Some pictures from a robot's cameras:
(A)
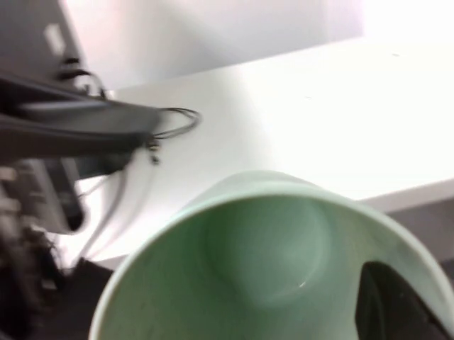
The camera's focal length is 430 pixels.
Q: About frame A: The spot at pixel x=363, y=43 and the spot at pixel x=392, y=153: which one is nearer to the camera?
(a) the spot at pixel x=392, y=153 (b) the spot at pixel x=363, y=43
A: a
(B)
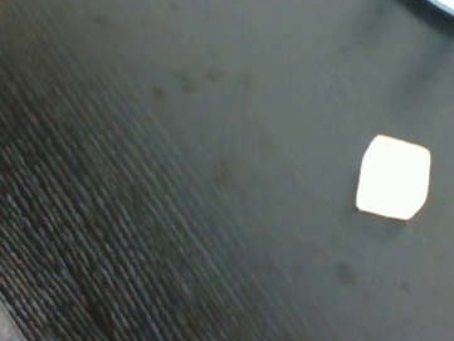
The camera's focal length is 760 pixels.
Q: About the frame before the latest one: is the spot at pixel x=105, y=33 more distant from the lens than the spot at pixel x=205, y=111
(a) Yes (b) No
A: a
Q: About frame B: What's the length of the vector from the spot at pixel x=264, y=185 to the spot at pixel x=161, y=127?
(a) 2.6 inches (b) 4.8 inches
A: a
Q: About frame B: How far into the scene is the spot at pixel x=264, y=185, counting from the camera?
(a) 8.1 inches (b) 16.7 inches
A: b
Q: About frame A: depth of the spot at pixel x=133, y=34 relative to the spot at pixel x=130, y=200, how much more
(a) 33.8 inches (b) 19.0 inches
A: b
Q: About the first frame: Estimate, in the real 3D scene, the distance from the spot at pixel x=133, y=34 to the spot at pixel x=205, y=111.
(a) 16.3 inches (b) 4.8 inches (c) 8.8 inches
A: a
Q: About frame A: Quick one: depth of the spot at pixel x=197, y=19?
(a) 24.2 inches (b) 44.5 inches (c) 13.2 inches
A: b
